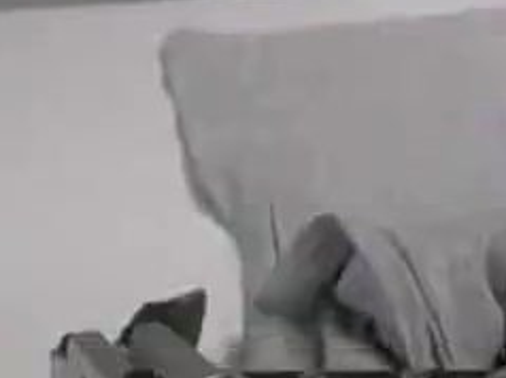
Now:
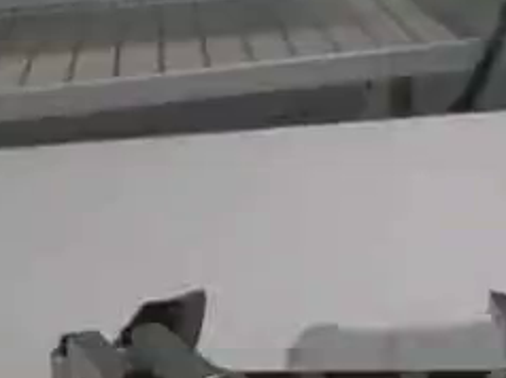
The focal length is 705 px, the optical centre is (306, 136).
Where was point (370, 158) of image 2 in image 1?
[314, 15]
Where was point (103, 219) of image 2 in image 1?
[46, 64]
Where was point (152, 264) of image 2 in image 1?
[90, 95]
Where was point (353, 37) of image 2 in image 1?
out of view
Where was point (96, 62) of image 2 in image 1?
out of view
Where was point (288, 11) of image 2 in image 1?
out of view
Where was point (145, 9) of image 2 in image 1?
out of view
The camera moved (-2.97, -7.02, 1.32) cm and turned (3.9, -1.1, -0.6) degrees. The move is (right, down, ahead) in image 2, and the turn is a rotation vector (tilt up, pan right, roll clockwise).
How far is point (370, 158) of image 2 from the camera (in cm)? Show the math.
Same point in image 1: (314, 15)
Lens distortion: small
With the camera's turn undone = (314, 15) rotated by (-3.9, 1.1, 0.6) degrees = (328, 64)
Disparity in y = 64 - 158 = -94 px
Pixels from centre = 64 - 136 = -72 px
Depth = (focal length · move down - pixels from centre · move ahead) / disparity = (705 · (-7.02) - (-72) · 1.32) / (-94) = (-4949.1 - (-95.04)) / (-94) = -4854.06 / (-94) = 51.6 cm
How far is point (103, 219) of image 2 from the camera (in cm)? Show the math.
Same point in image 1: (46, 64)
Lens distortion: small
With the camera's turn undone = (46, 64) rotated by (-3.9, 1.1, 0.6) degrees = (63, 110)
Disparity in y = 110 - 219 = -109 px
Pixels from centre = 110 - 136 = -26 px
Depth = (focal length · move down - pixels from centre · move ahead) / disparity = (705 · (-7.02) - (-26) · 1.32) / (-109) = (-4949.1 - (-34.32)) / (-109) = -4914.78 / (-109) = 45.1 cm
